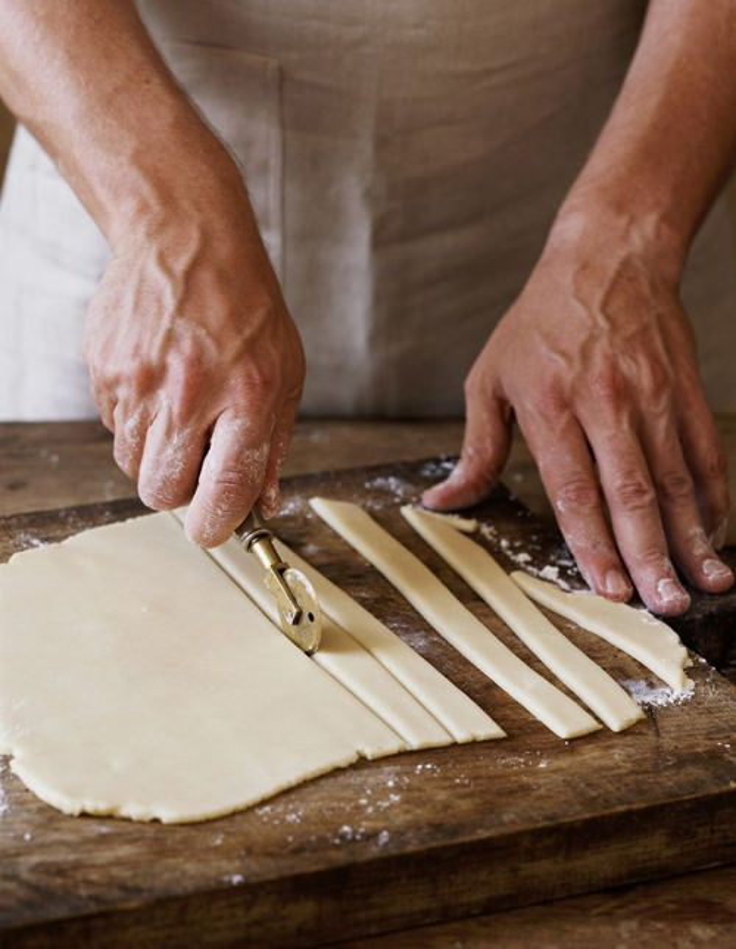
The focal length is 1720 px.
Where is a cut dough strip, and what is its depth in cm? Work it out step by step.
Pixel: (454, 618)
Opposite edges: (315, 498), (586, 733)
Size in the image = √((586 − 315)² + (733 − 498)²) = 359 px
Physical size ≈ 15.8 cm
Depth = focal length × physical size ÷ size in the image = 1720 × 15.8 ÷ 359 = 75.7 cm
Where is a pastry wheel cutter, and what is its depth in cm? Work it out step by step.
Pixel: (284, 586)
Opposite edges: (248, 515), (317, 649)
Size in the image = √((317 − 248)² + (649 − 515)²) = 151 px
Physical size ≈ 6.4 cm
Depth = focal length × physical size ÷ size in the image = 1720 × 6.4 ÷ 151 = 72.9 cm
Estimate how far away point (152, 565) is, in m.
0.79
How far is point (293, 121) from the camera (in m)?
0.92
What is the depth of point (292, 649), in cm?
73.1
